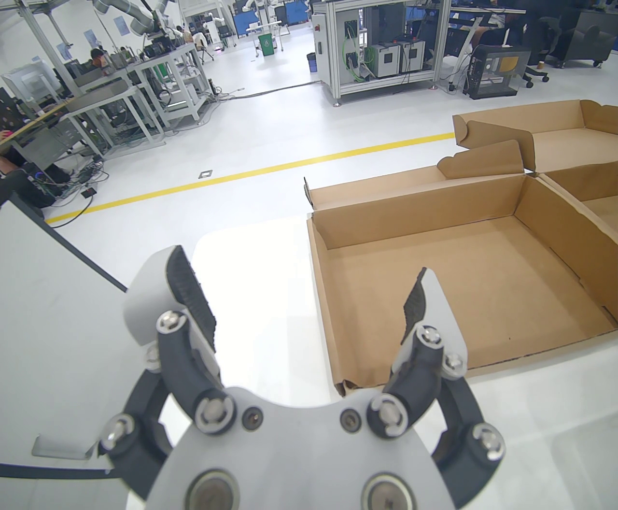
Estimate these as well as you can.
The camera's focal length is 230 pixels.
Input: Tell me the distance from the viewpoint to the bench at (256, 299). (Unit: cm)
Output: Maybe 32.6 cm.
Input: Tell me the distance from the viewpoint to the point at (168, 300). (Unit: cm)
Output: Maybe 8.6 cm.
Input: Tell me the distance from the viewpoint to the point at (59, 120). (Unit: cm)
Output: Maybe 237.9 cm.
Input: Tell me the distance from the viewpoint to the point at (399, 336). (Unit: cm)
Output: Maybe 25.4 cm.
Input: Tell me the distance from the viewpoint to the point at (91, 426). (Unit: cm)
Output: Maybe 38.7 cm.
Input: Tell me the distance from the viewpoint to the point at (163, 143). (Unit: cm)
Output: Maybe 258.8 cm.
